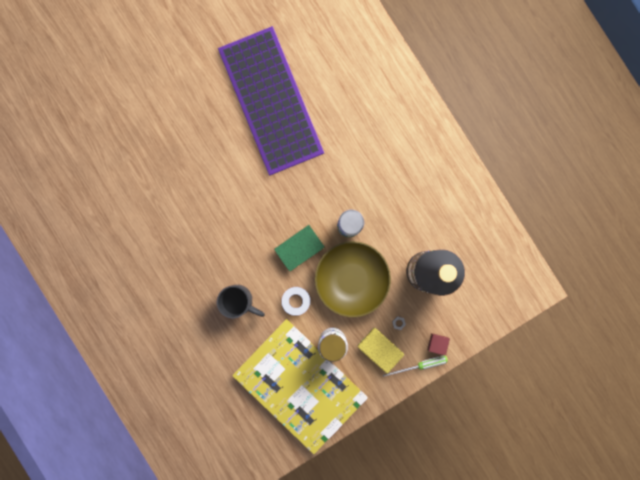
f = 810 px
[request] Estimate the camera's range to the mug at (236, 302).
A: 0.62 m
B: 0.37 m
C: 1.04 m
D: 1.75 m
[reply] D: 1.75 m
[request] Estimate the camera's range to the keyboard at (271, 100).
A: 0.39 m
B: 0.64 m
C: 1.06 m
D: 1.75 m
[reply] D: 1.75 m
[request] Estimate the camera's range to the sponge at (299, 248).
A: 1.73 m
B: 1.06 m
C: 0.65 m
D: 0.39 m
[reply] A: 1.73 m
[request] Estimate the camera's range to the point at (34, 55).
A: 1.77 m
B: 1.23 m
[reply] A: 1.77 m
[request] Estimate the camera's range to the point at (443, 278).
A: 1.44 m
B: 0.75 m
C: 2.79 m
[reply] A: 1.44 m
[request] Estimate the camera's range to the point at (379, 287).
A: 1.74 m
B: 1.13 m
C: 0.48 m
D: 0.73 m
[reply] A: 1.74 m
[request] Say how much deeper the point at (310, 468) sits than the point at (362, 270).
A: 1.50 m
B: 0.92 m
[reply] B: 0.92 m
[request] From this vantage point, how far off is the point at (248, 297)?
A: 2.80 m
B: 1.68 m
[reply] B: 1.68 m
